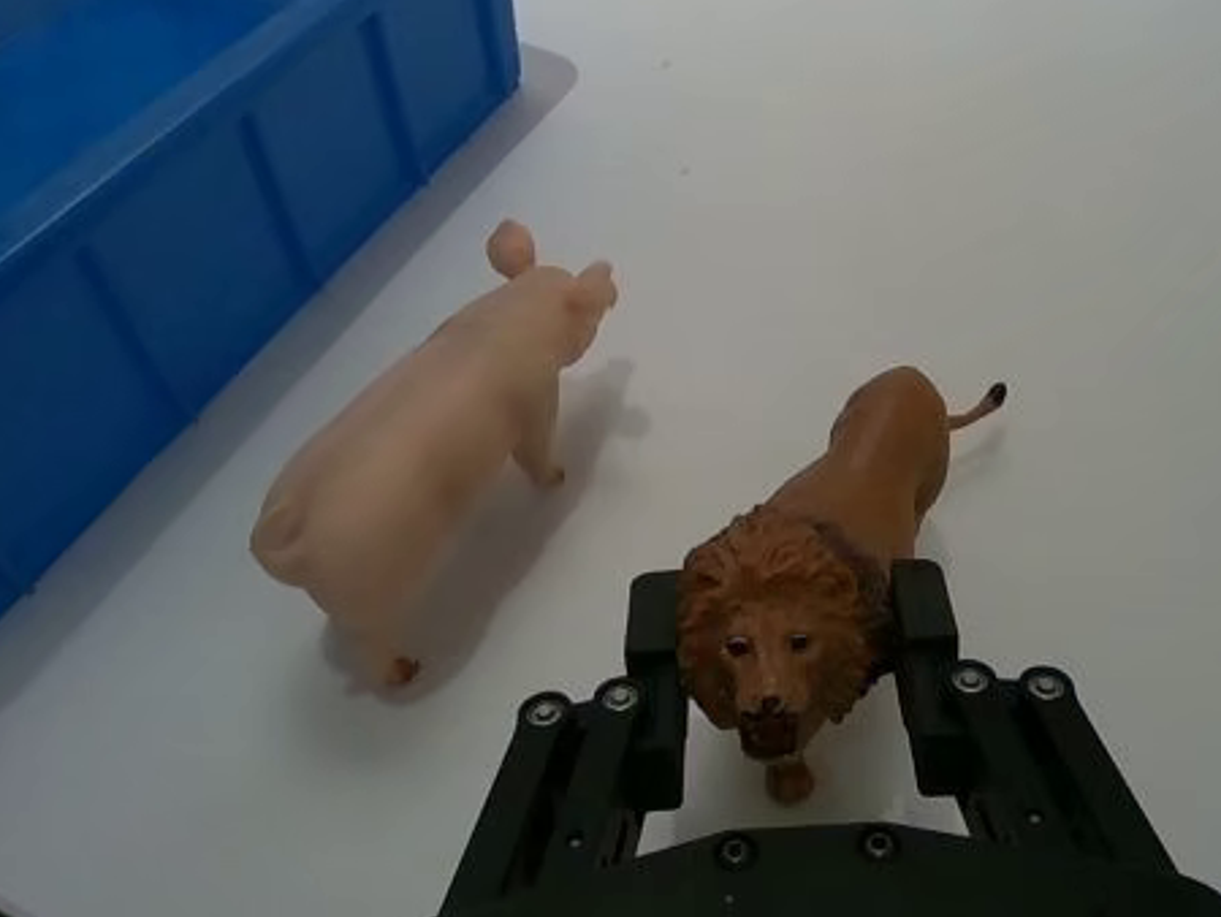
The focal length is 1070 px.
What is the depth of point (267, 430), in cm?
24.9
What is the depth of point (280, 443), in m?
0.246
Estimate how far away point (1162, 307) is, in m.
0.285
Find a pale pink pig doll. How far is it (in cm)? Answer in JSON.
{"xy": [362, 519], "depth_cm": 18.2}
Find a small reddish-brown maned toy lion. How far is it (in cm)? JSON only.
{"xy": [782, 595], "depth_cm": 15.9}
